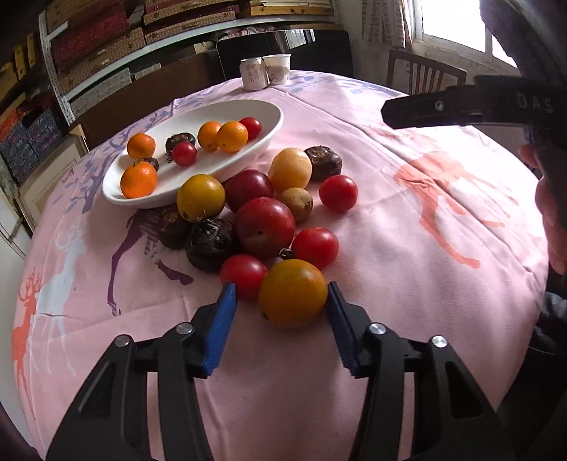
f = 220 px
the surface at (236, 284) depth (from camera) (centimetres): 11.9
the round yellow-orange fruit at pixel (292, 293) depth estimate (centimetres): 9.8
nearer of the surface at (108, 153) and the surface at (304, 381): surface at (304, 381)
the surface at (321, 212) range from camera (centimetres): 17.2
